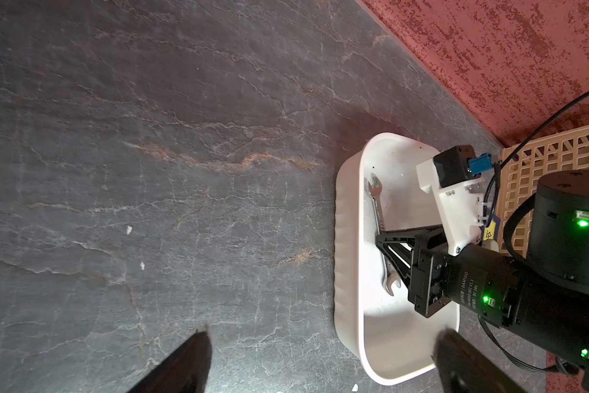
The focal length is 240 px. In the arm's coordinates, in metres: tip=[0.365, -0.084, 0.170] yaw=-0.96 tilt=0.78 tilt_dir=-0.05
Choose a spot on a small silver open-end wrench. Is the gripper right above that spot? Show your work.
Small silver open-end wrench: at (377, 207)
Spot straight below the gripper: (237, 281)
Gap right in the image ~ 0.181 m
Gap up in the image ~ 0.079 m
Image right, in the arm's axes = (cos(yaw), sin(yaw)) = (cos(-0.96), sin(-0.96)) = (0.574, -0.819)
Image up, in the arm's axes = (-sin(yaw), cos(yaw)) = (0.819, 0.574)
Move = gap right * image right + gap up * image up = 0.181 * (0.574, -0.819) + 0.079 * (0.819, 0.574) = (0.169, -0.103) m
Target = tip + move = (0.365, -0.084) + (0.169, -0.103) = (0.534, -0.187) m
Distance to move = sqrt(0.169**2 + (-0.103)**2) = 0.198 m
Lined up (within 0.02 m)? 0.198 >= 0.02, so no
